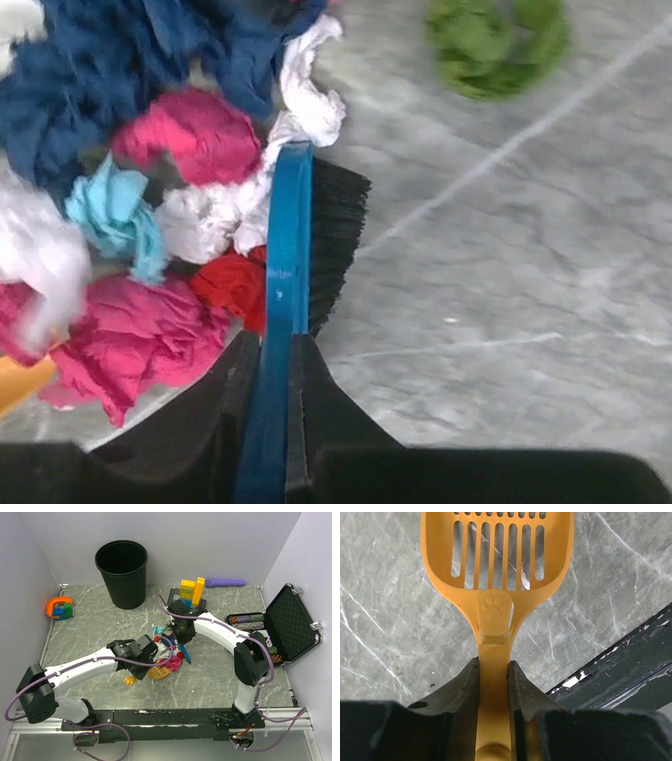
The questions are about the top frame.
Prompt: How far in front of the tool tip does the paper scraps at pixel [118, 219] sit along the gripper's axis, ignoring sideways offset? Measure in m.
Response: 0.056 m

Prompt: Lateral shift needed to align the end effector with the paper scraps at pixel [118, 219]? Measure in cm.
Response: left by 5.3 cm

